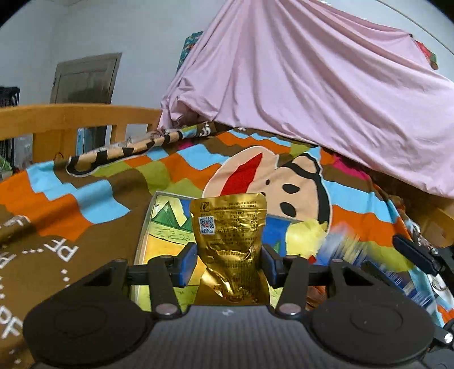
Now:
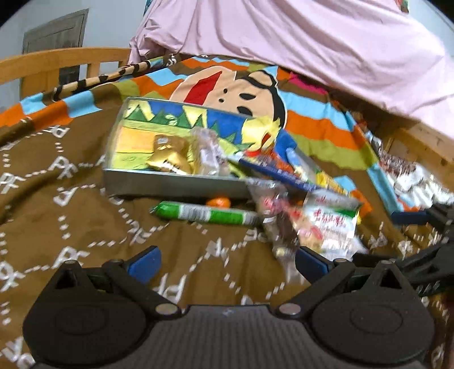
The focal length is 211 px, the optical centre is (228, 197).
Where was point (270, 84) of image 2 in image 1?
[314, 171]
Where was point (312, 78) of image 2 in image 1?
[356, 161]
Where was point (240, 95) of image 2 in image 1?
[283, 187]
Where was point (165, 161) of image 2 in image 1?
hidden
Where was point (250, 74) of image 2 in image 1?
[293, 160]
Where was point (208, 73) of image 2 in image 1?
[248, 157]
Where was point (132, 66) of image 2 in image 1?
[162, 136]
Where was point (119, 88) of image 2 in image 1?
[145, 175]
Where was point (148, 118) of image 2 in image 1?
[180, 222]
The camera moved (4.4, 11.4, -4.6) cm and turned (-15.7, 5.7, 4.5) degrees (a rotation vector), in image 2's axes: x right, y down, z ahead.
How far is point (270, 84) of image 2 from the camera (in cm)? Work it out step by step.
Match in image 1: (314, 171)
Lens distortion: too large to triangulate
Depth ≈ 58.5 cm
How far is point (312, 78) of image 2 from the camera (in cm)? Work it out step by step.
Match in image 1: (356, 161)
Lens distortion: too large to triangulate
Depth ≈ 63.4 cm
